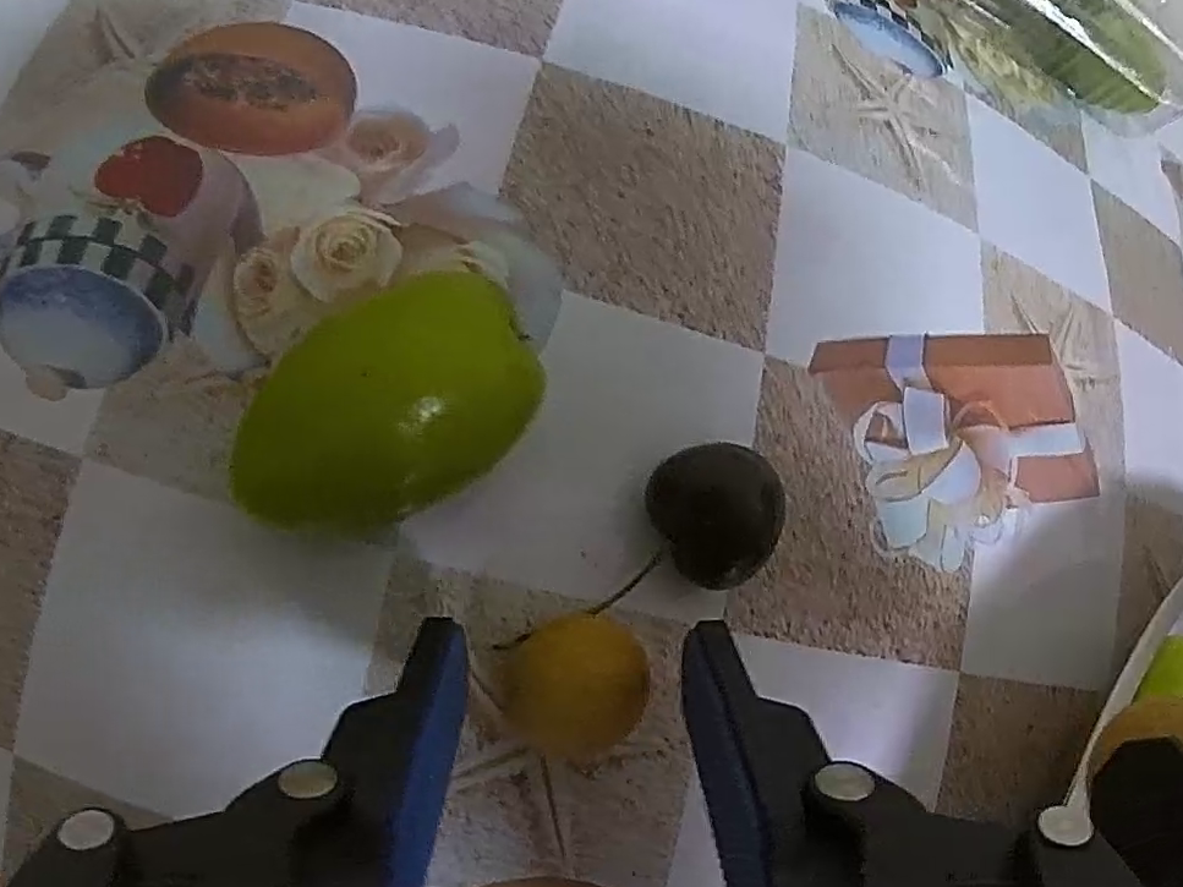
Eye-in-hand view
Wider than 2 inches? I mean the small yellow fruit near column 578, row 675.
Nope.
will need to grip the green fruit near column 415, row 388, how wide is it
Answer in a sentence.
The green fruit near column 415, row 388 is approximately 1.3 inches in width.
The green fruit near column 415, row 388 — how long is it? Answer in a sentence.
The maximum extent of the green fruit near column 415, row 388 is roughly 2.1 inches.
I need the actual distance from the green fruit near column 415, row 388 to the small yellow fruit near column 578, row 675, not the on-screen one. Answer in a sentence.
As the crow flies, the green fruit near column 415, row 388 to the small yellow fruit near column 578, row 675 is 2.1 inches.
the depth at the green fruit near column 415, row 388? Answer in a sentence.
The green fruit near column 415, row 388 has a depth from the camera of 4.4 inches.
